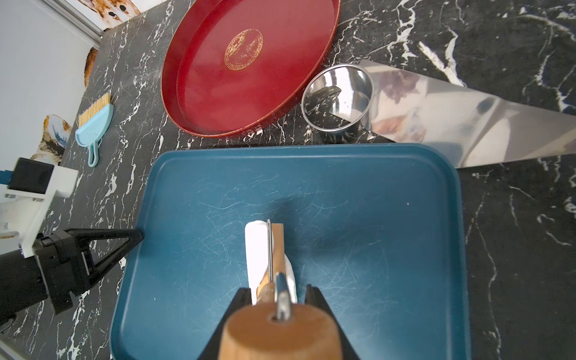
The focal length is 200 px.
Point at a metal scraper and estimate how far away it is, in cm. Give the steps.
Pixel: (451, 118)
Endpoints: (452, 164), (472, 89)
Size in the image = sqrt((472 - 452)**2 + (164 - 89)**2) = 78 px
Physical size ~ 7.1 cm
Distance = focal length * physical size / size in the image = 200 * 7.1 / 78 = 18.2 cm
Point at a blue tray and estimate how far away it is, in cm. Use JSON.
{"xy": [374, 202], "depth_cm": 19.4}
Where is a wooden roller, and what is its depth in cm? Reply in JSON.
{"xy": [277, 246], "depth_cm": 16.7}
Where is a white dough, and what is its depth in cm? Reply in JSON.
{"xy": [256, 249], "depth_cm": 16.8}
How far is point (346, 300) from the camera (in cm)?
18.3
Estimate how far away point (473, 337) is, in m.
0.150
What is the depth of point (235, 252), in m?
0.240
